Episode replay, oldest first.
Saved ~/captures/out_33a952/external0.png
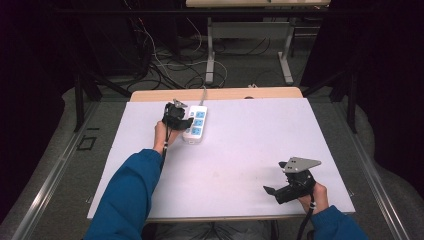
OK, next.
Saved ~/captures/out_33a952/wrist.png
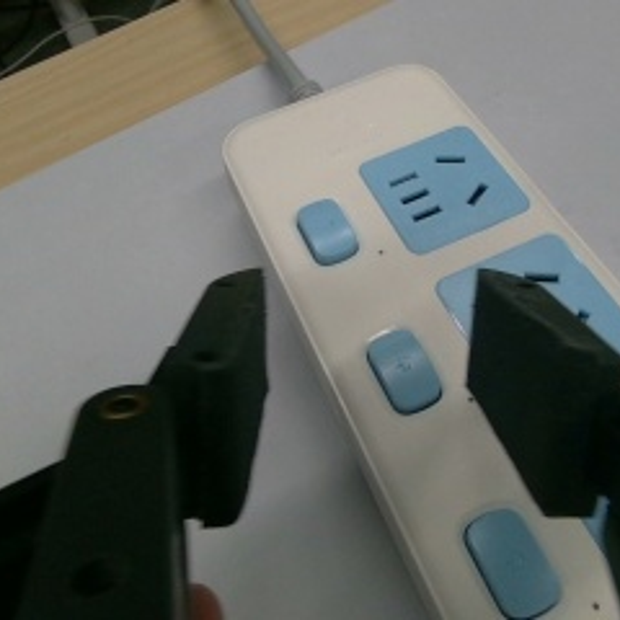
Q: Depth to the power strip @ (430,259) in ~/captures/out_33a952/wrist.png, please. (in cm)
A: 13.7cm or so.
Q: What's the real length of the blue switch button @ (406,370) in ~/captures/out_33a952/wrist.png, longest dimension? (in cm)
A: It comes to about 1.9cm.
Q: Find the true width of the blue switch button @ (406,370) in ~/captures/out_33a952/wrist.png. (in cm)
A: Probably around 1.2cm.
